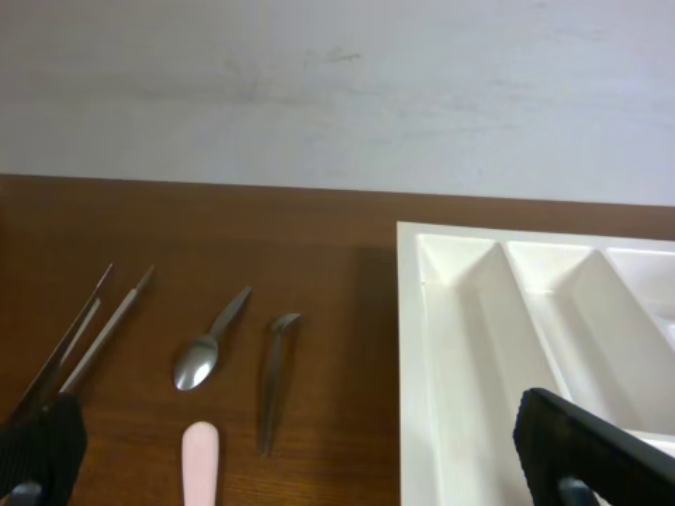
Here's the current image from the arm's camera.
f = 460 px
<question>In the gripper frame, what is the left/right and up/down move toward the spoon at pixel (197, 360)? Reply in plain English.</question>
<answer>To center the spoon at pixel (197, 360) on the tool axis, the gripper moves 7.8 centimetres left and 14.6 centimetres down.</answer>
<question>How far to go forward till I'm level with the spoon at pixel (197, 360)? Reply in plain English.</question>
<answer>Only counting the approach direction, the spoon at pixel (197, 360) is forward of the fingertip plane by 19.6 centimetres.</answer>
